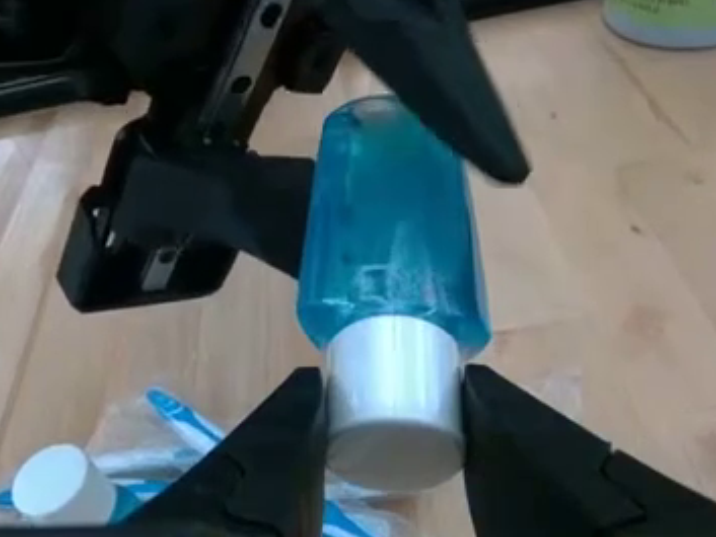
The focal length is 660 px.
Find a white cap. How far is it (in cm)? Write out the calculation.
Location: (392, 355)
Edges: (392, 316), (397, 490)
Size in pixels = √((397 − 392)² + (490 − 316)²) = 174 px
Physical size ≈ 2.8 cm
Depth = focal length × physical size / size in pixels = 660 × 2.8 / 174 = 10.6 cm
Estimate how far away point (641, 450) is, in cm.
25.0
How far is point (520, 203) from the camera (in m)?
0.359
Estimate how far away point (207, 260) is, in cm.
22.8
